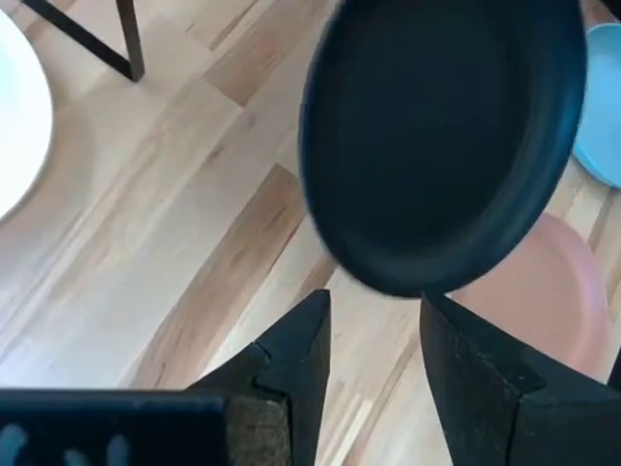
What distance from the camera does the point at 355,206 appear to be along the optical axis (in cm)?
22.6

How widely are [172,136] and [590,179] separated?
0.429 metres

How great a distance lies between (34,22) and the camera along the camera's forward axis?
303mm

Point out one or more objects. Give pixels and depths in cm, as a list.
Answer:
- black plate (444, 143): 23.9 cm

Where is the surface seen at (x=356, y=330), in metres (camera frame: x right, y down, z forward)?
(0.039, 0.081, 0.344)

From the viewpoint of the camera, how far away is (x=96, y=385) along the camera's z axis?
0.954 ft

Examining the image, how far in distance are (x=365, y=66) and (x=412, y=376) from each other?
0.855ft

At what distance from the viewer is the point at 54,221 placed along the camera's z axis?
29.4cm

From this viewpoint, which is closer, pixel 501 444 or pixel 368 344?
pixel 501 444

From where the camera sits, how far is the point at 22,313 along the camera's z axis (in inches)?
11.17

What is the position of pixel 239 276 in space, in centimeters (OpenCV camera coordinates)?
(-5.3, 3.3, 32.3)

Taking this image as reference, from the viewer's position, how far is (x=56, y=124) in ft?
0.986

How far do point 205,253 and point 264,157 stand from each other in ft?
0.289

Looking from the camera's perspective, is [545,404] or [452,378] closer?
[545,404]

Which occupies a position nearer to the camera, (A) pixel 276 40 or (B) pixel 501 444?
(B) pixel 501 444

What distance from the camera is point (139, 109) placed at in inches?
12.43

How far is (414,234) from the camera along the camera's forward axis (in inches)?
9.77

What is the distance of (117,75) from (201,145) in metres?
0.075
